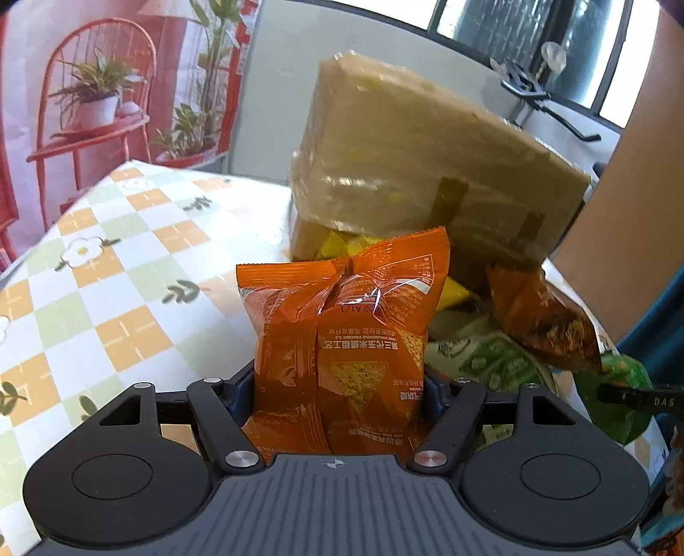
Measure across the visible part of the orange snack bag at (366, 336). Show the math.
True size ≈ 3.9 cm
Opposite edges: (318, 329), (424, 346)
Apparent size = √((424 − 318)² + (346 − 329)²) = 107 px
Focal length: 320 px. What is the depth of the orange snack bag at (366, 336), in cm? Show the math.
Depth = focal length × true size ÷ apparent size = 320 × 3.9 ÷ 107 = 11.7 cm
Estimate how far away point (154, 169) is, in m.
0.437
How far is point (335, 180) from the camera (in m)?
0.238
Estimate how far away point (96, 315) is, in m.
0.219
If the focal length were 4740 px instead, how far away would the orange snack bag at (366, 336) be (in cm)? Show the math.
Depth = focal length × true size ÷ apparent size = 4740 × 3.9 ÷ 107 = 172.8 cm
